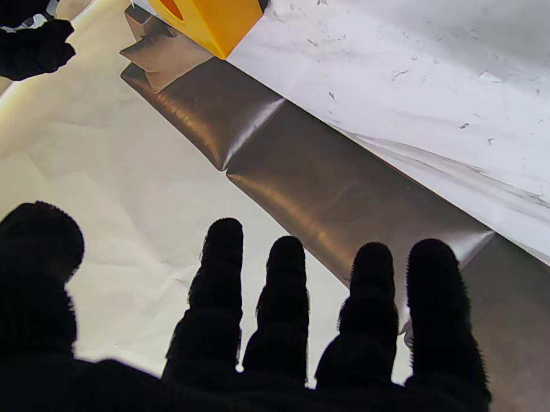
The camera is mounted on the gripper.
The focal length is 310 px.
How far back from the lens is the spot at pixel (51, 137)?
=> About 716 mm.
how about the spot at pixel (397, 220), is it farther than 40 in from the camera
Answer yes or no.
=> No.
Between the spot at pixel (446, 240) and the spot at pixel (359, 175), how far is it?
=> About 154 mm.
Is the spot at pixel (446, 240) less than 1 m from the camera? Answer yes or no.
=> Yes.
